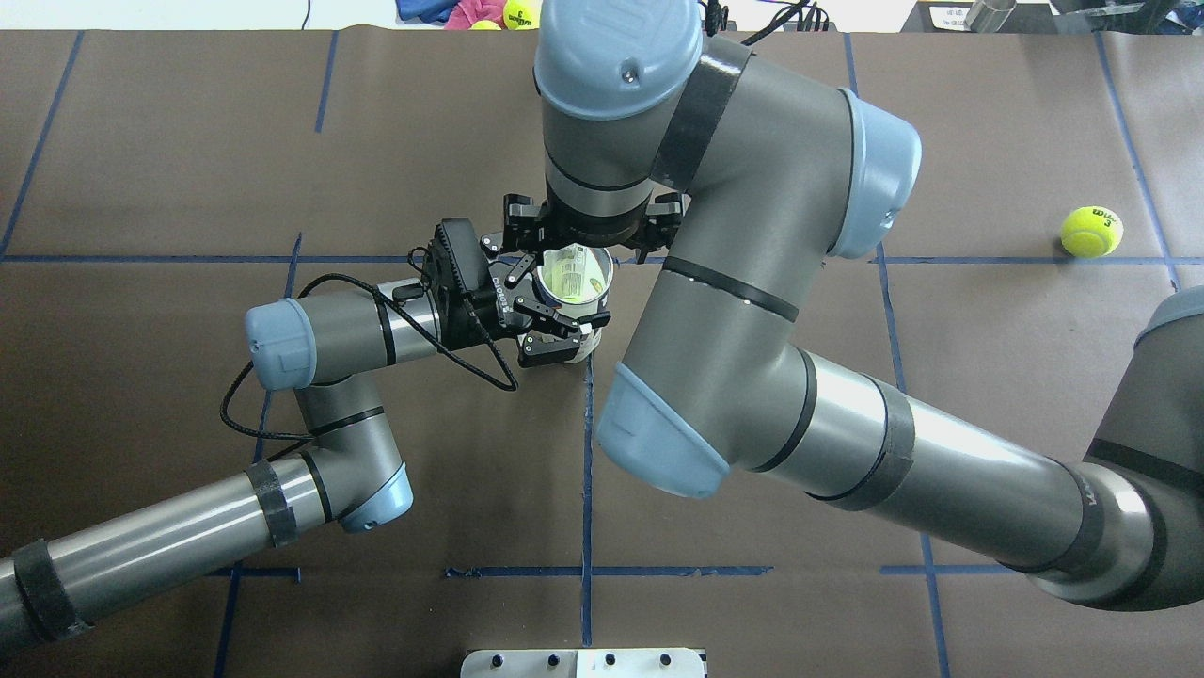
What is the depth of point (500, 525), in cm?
77.2
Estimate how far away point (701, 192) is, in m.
0.33
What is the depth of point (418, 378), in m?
0.83
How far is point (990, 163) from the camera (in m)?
0.96
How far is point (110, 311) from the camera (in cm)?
86.1
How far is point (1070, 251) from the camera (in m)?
0.90
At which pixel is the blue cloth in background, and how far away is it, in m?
(408, 11), 1.175 m
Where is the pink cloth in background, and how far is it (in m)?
(467, 12), 1.158 m
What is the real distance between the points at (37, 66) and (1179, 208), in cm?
169.6
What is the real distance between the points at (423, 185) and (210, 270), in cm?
30.7
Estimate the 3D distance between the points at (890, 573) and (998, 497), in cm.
43.4
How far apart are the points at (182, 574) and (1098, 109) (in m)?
1.30
